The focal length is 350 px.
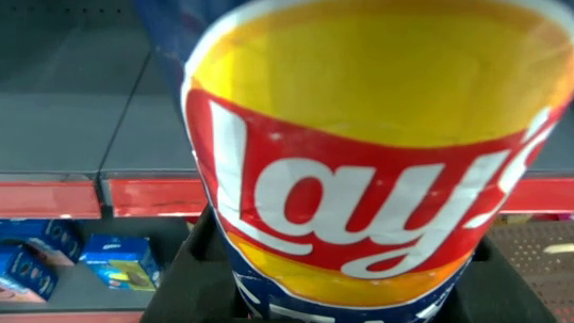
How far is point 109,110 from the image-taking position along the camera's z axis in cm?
40.9

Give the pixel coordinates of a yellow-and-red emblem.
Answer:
(379, 157)

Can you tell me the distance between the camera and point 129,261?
1.882 feet

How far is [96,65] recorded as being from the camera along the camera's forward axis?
46.7 cm

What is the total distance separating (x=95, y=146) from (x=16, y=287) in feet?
1.341

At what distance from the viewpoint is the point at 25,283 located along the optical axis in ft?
1.994

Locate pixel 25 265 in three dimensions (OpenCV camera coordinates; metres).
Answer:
(-0.442, 0.177, 0.609)

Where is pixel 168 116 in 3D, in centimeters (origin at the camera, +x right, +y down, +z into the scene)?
(-13.0, -4.9, 39.3)

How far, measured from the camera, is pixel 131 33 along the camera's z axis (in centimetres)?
51.0

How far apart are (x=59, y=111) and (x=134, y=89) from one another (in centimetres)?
8.5

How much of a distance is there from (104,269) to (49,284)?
14.2 centimetres

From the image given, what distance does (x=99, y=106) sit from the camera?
16.30 inches

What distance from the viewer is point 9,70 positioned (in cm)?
46.5

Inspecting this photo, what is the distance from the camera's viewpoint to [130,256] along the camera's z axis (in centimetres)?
57.8

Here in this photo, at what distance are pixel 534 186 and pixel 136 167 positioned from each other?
1.357 ft

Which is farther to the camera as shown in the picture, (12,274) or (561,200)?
(12,274)

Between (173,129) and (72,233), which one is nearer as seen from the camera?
(173,129)
